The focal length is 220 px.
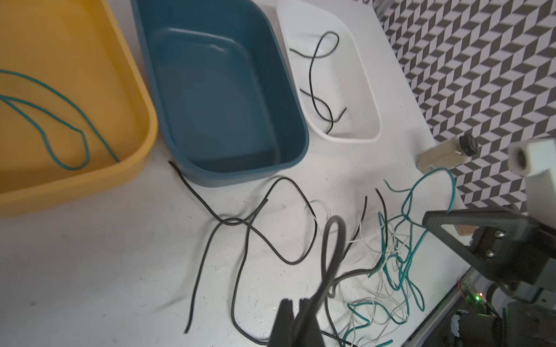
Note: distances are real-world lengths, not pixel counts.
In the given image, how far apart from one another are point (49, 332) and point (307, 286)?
9.83 inches

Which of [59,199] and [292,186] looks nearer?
[59,199]

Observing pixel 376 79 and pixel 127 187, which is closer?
pixel 127 187

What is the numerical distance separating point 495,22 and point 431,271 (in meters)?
0.54

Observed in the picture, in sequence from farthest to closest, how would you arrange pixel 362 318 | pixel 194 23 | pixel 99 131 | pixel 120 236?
1. pixel 194 23
2. pixel 362 318
3. pixel 99 131
4. pixel 120 236

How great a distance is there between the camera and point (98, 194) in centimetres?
22.6

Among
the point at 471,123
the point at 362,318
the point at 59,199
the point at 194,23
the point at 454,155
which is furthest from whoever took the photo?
the point at 471,123

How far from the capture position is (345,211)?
36.2 centimetres

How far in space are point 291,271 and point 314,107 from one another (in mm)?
275

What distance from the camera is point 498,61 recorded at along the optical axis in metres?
0.48

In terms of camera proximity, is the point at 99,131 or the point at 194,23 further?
the point at 194,23

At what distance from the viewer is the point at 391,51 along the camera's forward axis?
654mm

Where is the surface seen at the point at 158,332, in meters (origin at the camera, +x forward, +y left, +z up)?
(0.204, 0.113, -0.142)

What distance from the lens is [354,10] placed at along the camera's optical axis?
64.0cm

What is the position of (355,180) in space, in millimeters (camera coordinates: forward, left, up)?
(397, -146, -14)

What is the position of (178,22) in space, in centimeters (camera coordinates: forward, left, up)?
(32.9, 13.9, 19.9)

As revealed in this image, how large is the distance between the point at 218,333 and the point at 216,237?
9.4cm

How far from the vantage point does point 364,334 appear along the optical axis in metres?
0.29

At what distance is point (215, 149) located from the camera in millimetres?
298

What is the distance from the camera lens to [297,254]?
297 millimetres

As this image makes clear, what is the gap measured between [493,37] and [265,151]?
0.59 m

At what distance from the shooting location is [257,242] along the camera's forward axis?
280mm

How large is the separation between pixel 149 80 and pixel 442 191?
0.61 m
